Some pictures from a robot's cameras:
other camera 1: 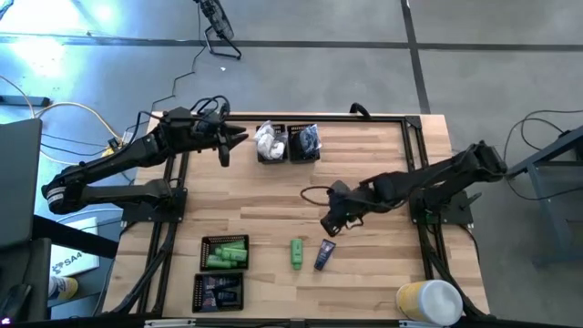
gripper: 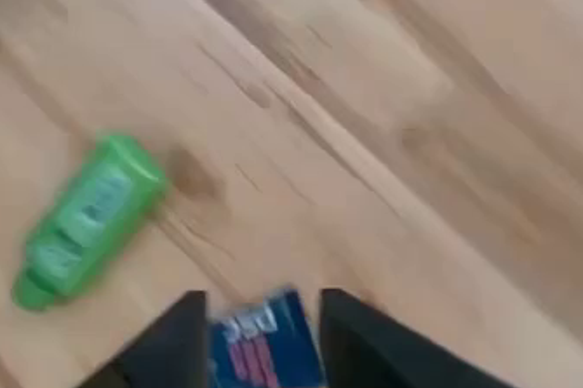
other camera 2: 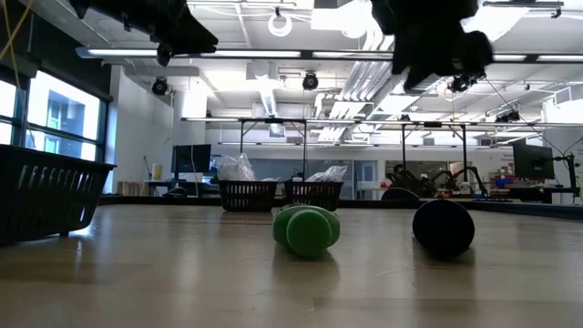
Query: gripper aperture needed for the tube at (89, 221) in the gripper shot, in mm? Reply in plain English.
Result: From the image, the width of the tube at (89, 221) in the gripper shot is estimated at 39 millimeters.
